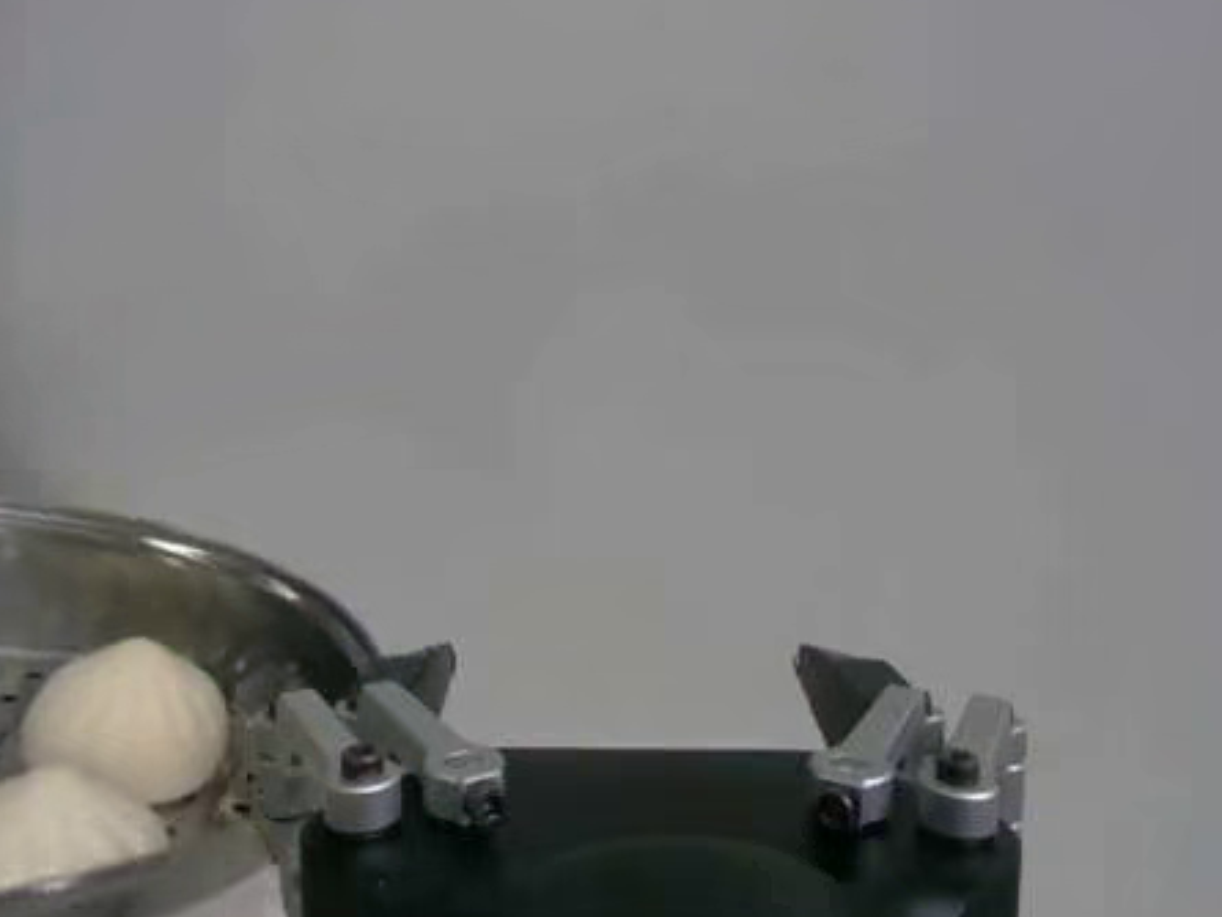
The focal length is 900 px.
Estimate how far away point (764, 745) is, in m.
0.486
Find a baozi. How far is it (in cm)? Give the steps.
Location: (127, 715)
Endpoints: (43, 687), (226, 745)
Apparent size = sqrt((226 - 43)^2 + (745 - 687)^2) = 192 px
Physical size: about 7.3 cm
Depth = focal length * physical size / apparent size = 900 * 7.3 / 192 = 34.2 cm
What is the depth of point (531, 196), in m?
0.594
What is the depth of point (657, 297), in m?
0.537
